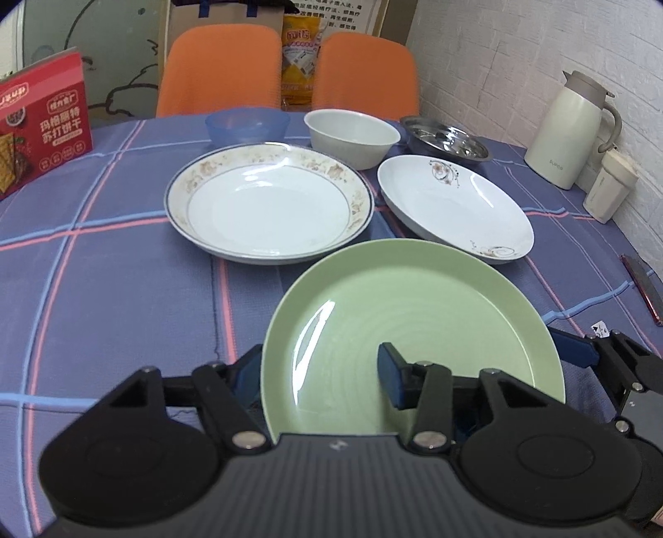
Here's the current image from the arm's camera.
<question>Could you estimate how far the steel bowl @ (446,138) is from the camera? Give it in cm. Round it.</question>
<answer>I'd estimate 42 centimeters.</answer>
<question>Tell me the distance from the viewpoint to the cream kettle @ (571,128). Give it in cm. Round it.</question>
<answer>The camera is 43 centimeters from the cream kettle @ (571,128).</answer>
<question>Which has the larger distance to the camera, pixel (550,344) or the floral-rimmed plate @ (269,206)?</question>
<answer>The floral-rimmed plate @ (269,206) is further.</answer>
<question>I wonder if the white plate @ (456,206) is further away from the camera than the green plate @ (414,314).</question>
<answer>Yep.</answer>
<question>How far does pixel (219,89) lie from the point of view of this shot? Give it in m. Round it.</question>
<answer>Roughly 0.69 meters.</answer>
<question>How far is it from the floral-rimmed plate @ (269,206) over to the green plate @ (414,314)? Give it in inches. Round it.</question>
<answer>~6 inches</answer>
